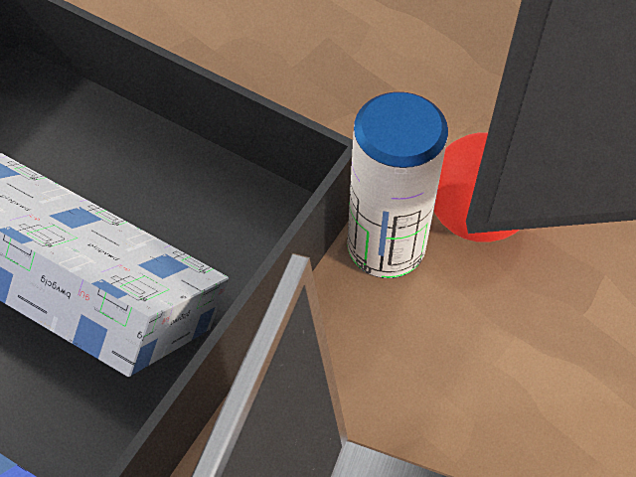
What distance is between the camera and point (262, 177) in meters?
0.673

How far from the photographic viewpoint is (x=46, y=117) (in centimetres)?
70.0

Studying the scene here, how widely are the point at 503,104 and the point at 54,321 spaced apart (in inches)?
11.02

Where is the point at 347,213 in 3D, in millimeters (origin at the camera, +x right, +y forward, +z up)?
(20, 647, 17)

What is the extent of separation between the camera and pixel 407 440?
22.71 inches

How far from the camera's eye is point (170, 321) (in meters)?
0.544

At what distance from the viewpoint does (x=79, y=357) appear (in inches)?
23.69

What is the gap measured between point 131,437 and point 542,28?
34.4 centimetres

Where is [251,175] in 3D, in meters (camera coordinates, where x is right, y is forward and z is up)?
(-0.046, 0.674, 0.044)

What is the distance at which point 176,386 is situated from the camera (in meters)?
0.515

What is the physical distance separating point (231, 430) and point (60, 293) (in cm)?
21.1

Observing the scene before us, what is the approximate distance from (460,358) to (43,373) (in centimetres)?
26.1

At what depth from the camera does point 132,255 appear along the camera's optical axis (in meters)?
0.577

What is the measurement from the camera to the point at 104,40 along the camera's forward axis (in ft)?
2.170

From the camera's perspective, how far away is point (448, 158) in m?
0.615

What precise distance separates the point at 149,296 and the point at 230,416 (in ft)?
0.615

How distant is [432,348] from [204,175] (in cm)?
20.2

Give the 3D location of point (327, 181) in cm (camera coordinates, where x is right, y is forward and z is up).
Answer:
(0.6, 58.4, 3.5)
